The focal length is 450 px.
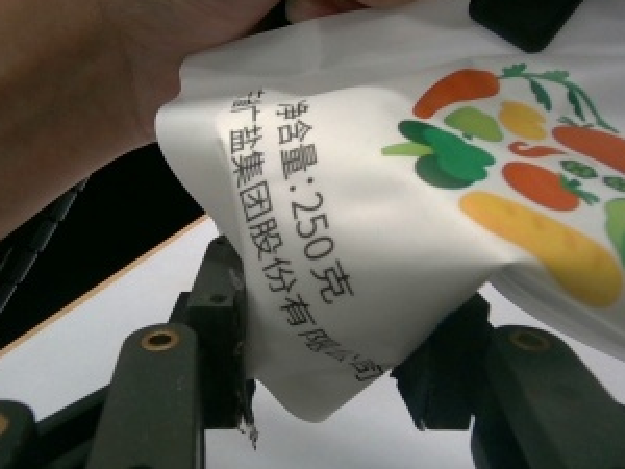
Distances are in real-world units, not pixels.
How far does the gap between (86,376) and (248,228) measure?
0.29 m

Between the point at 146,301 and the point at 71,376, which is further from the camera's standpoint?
the point at 146,301

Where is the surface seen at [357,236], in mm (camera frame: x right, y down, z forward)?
(7, 0, 72)

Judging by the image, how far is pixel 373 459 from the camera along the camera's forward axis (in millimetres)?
209

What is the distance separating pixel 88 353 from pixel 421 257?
328 mm

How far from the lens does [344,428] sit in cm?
22.6

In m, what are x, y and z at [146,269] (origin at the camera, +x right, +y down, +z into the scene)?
(-0.161, 0.034, 0.429)

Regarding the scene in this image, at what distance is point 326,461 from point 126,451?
185 millimetres

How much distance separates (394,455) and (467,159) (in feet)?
0.57

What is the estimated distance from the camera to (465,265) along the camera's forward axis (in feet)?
0.22

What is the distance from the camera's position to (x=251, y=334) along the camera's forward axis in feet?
0.27

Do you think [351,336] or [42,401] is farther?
[42,401]

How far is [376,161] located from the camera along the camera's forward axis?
7.4cm

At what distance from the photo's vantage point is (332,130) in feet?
0.25

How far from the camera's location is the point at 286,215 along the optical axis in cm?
7.5

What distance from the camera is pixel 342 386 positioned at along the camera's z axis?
0.289 ft
